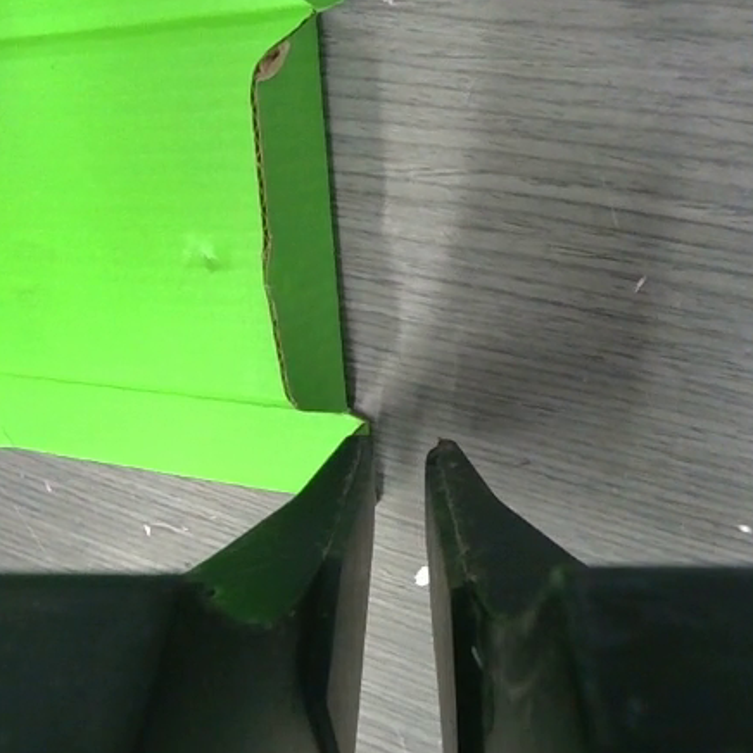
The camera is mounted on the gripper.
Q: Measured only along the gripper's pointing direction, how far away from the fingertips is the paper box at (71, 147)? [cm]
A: 5.6
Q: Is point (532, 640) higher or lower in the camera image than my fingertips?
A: lower
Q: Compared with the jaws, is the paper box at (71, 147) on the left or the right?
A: left
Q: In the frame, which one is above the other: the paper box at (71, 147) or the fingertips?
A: the paper box at (71, 147)
